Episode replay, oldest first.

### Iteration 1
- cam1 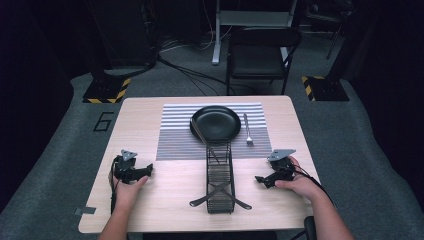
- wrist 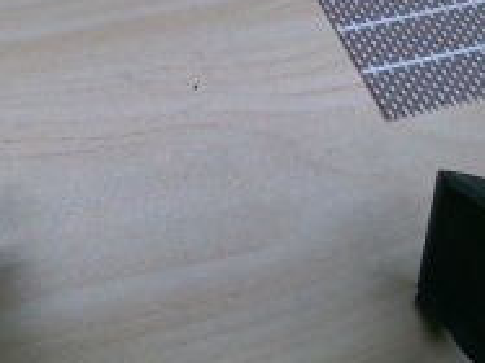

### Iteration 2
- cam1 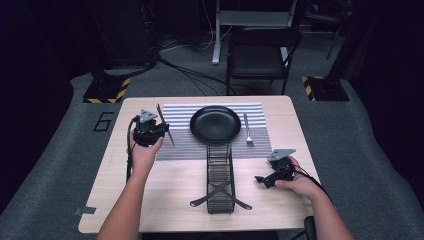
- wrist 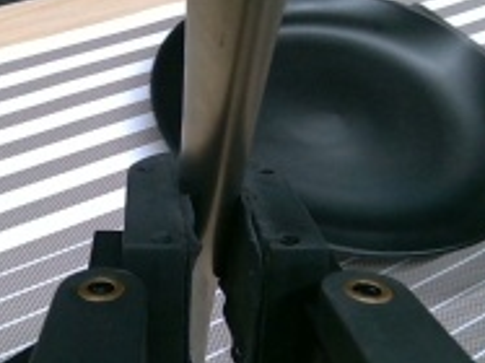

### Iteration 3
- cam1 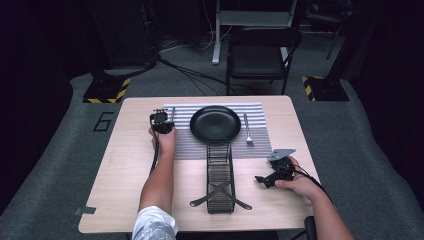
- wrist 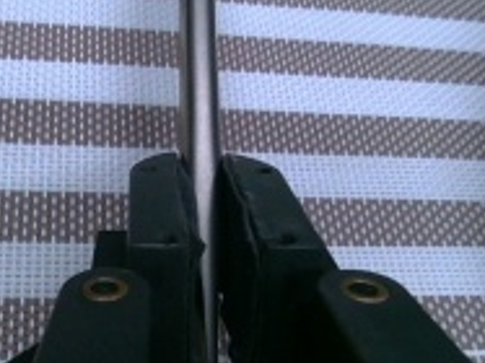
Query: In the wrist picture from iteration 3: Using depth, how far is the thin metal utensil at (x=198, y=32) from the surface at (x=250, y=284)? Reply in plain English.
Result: Roughly 5.0 centimeters.
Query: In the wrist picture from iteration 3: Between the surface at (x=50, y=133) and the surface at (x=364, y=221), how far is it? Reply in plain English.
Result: It's about 7.2 centimeters.
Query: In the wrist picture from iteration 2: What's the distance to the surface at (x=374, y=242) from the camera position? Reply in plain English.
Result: 26.9 centimeters.
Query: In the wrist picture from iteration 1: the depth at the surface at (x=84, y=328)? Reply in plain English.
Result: The depth is 9.4 centimeters.
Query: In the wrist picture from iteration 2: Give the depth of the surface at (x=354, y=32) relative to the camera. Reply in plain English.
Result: Somewhere near 37.7 centimeters.
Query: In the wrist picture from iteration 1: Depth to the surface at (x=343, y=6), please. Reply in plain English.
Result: The camera is 13.7 centimeters from the surface at (x=343, y=6).
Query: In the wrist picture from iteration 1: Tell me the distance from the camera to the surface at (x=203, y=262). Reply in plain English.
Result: Estimated at 10.3 centimeters.
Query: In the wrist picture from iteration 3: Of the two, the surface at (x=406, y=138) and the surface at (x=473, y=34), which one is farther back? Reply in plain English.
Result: It would be the surface at (x=473, y=34).
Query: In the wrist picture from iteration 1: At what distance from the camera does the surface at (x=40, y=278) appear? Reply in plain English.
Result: I'd say 9.7 centimeters.
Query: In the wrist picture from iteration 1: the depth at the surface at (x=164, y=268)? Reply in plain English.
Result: Roughly 10.1 centimeters.
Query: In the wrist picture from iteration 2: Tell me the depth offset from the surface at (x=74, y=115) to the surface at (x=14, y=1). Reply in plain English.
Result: About 104.8 centimeters further away.
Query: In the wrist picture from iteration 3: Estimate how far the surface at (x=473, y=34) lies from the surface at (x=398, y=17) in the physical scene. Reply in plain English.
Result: Straight line: 2.2 centimeters.
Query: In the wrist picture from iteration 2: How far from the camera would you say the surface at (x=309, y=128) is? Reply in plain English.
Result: It's roughly 32.8 centimeters from the lens.
